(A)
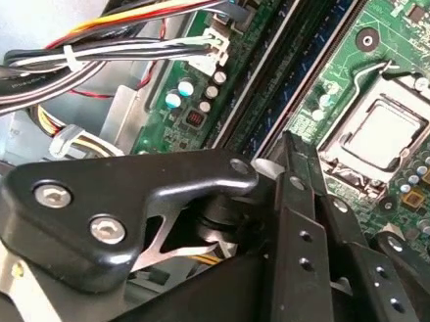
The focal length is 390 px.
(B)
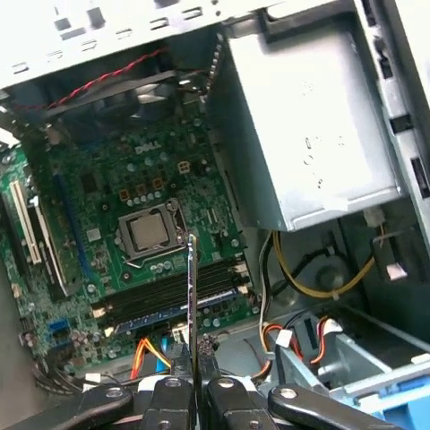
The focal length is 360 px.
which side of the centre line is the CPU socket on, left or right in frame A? Right
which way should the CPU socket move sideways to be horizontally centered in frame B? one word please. Right
